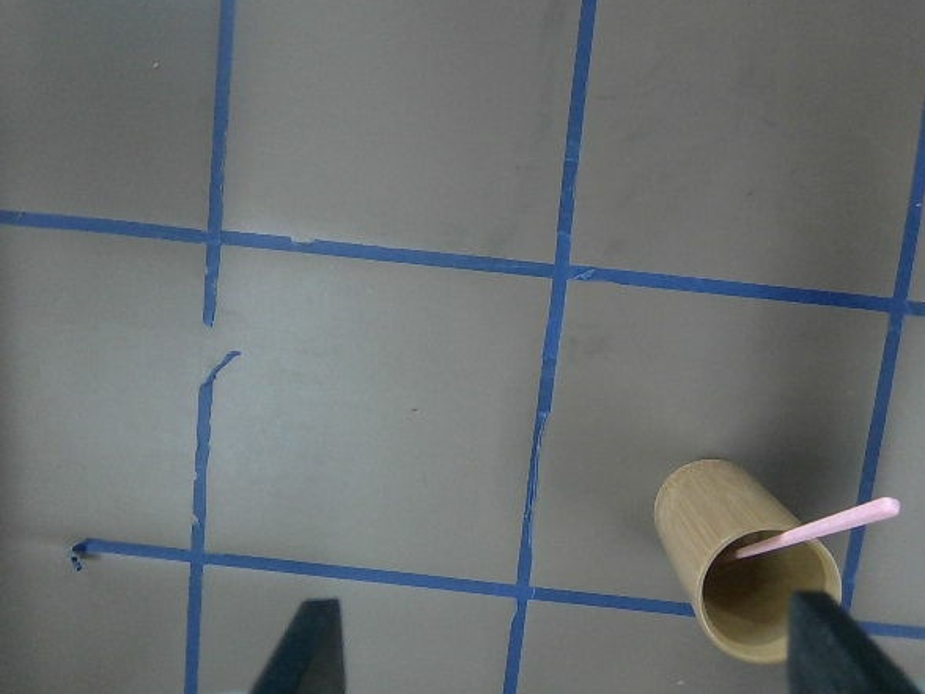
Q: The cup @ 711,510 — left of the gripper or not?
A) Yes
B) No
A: B
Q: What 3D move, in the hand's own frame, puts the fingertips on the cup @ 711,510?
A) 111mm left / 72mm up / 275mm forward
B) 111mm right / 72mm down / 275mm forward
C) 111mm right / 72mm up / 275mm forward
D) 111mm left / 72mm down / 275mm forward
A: B
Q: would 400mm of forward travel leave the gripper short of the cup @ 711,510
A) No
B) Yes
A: A
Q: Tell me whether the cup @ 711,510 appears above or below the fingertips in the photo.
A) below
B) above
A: B
